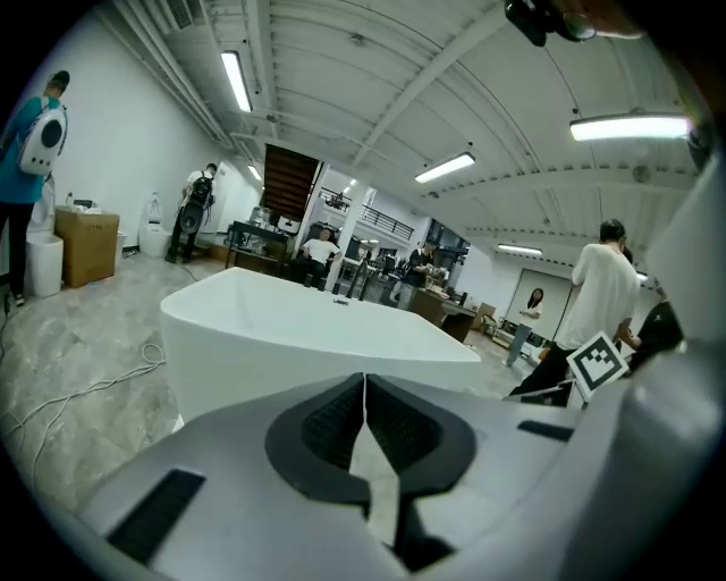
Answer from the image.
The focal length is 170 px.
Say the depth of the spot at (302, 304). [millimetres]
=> Somewhere near 1063 millimetres.
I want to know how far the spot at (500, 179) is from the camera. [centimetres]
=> Estimated at 205.5 centimetres.
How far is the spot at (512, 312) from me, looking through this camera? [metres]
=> 4.840 metres from the camera.
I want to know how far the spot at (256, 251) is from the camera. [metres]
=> Roughly 3.113 metres from the viewpoint.
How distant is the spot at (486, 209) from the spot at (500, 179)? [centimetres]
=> Straight line: 126.9 centimetres.
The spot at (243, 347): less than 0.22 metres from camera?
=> No
